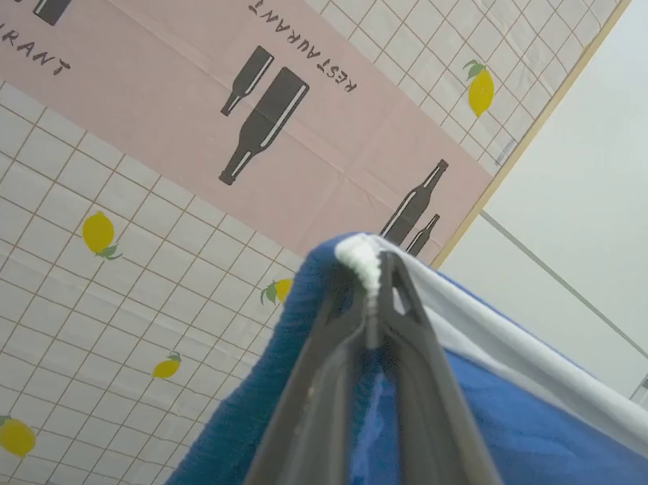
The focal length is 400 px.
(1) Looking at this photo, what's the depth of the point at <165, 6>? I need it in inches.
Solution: Around 19.6 inches
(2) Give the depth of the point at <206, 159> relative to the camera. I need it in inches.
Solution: Around 22.0 inches
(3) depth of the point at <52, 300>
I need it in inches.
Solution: Around 22.3 inches
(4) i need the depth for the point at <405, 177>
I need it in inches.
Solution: Around 25.0 inches
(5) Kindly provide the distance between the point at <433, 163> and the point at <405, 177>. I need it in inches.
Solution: Around 2.2 inches
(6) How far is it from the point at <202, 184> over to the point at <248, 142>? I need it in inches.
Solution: Around 3.5 inches
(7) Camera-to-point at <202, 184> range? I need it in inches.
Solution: Around 22.3 inches
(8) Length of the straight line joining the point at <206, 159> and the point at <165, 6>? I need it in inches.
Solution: Around 7.7 inches
